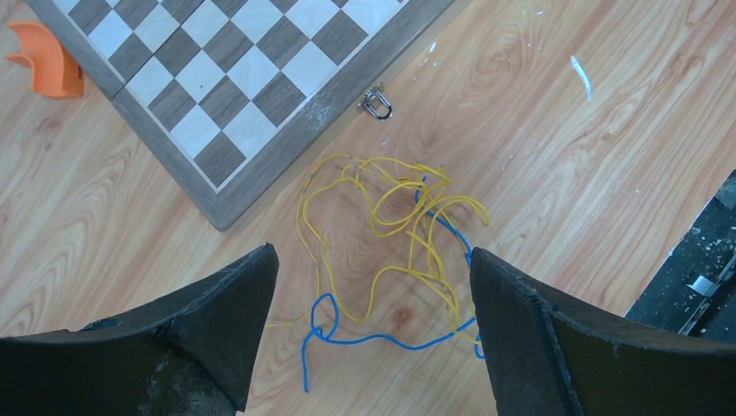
- With columns numbered from the right edge, is the column shift that would bring the checkered chessboard at (220, 62) to the centre negative or positive?
= negative
- Suppose the picture is shown in a mirror. Does the checkered chessboard at (220, 62) then appear on the left?
= no
